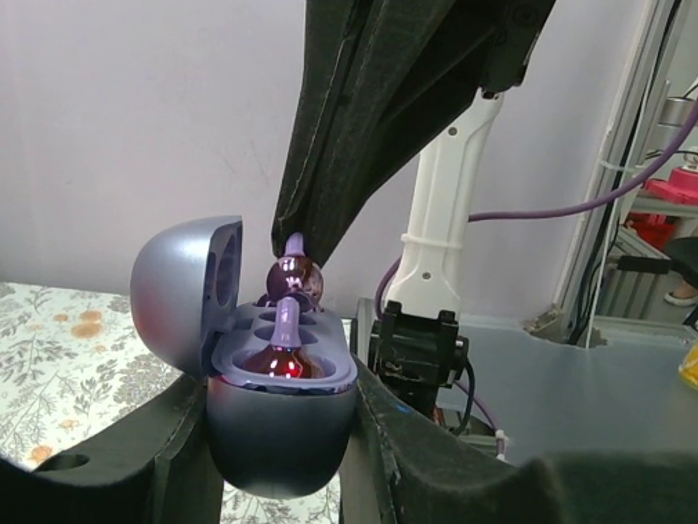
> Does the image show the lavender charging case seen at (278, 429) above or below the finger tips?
below
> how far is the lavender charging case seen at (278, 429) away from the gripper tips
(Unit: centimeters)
6.1
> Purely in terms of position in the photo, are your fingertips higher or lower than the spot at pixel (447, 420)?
higher
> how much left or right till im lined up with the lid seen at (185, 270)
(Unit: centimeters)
left 1.5
